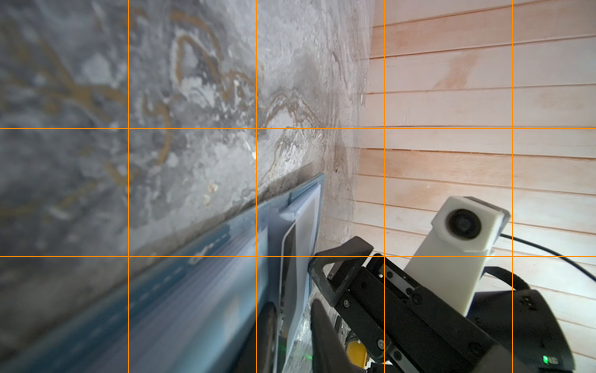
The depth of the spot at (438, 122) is 18.0 inches.
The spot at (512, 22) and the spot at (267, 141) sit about 21.7 inches from each other.
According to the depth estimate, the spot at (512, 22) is 14.6 inches from the camera.
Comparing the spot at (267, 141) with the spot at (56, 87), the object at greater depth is the spot at (267, 141).
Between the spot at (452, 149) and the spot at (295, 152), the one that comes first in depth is the spot at (295, 152).
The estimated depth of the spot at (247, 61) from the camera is 3.0 inches.
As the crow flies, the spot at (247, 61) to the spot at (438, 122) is 20.5 inches.
